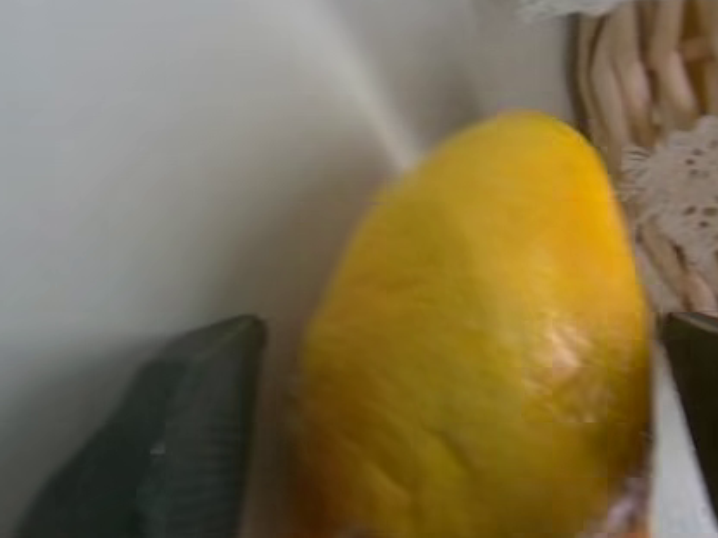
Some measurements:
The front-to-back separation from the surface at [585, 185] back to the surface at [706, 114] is 0.048 m.
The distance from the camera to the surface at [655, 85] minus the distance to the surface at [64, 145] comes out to 0.047 m.
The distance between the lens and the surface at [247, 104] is 0.109 m.
